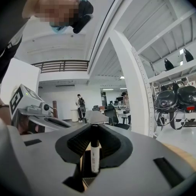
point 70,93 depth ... 3.82 m
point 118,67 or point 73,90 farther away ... point 73,90
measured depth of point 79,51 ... 4.61 m
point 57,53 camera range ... 4.11 m
